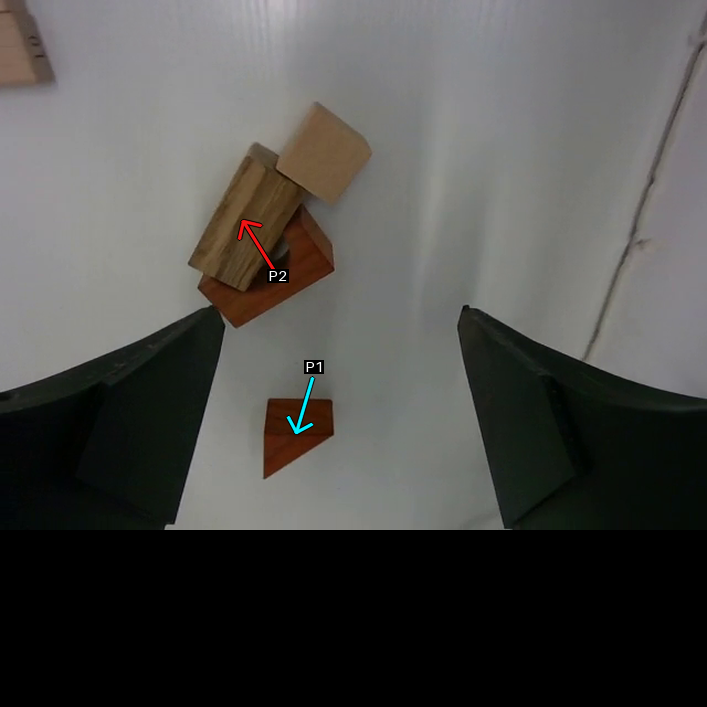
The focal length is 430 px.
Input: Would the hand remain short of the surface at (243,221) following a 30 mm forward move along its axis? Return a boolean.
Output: True
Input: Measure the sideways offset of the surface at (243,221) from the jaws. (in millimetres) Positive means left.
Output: 43
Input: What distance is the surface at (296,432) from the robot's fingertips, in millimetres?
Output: 139
